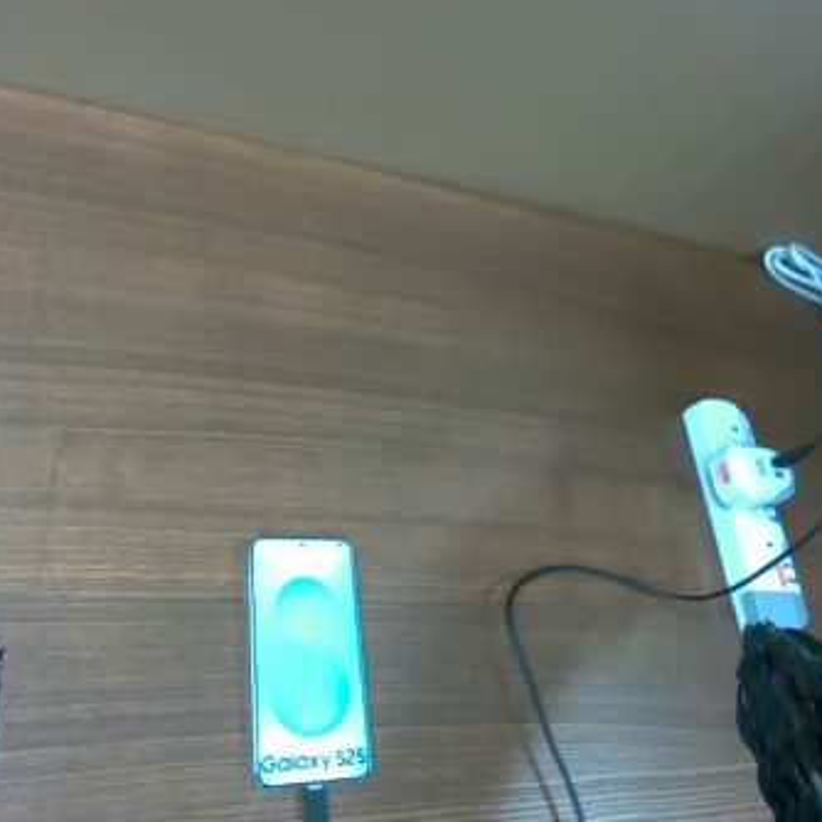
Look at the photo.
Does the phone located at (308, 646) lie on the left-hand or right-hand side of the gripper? left
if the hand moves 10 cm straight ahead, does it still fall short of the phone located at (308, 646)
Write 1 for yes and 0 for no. 1
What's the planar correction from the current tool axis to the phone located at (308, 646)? 4.6 cm left, then 29.3 cm down
